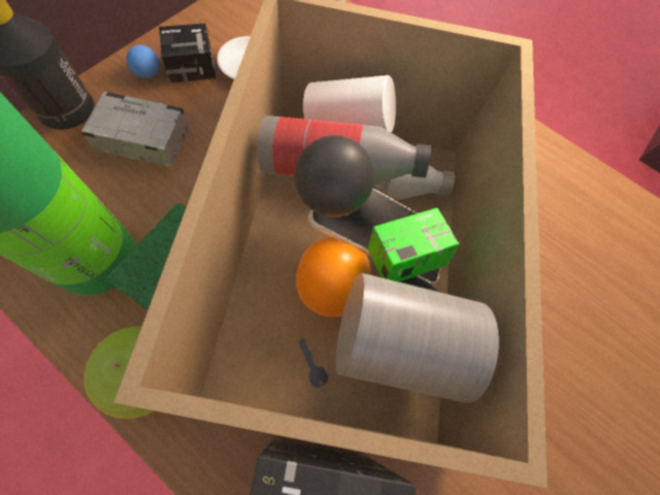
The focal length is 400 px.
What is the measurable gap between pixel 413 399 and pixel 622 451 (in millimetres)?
221

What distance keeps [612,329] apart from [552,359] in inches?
3.42

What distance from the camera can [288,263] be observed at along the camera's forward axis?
451mm

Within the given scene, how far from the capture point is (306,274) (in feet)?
1.235

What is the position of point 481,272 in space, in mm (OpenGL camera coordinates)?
(140, -23, -366)

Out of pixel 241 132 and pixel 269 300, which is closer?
pixel 241 132

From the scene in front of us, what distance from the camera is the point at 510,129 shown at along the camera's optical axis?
363 mm

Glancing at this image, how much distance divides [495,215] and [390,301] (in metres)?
0.155

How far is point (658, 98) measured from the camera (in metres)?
1.641

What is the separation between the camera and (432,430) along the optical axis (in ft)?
1.297

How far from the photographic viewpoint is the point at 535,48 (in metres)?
1.698

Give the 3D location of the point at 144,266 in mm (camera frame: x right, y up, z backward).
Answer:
(-186, -19, -398)

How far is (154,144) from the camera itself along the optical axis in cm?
45.8

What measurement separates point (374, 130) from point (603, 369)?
0.364 m

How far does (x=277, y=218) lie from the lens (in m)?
0.473

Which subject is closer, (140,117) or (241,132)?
(241,132)

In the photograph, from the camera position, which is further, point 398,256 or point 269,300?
point 269,300
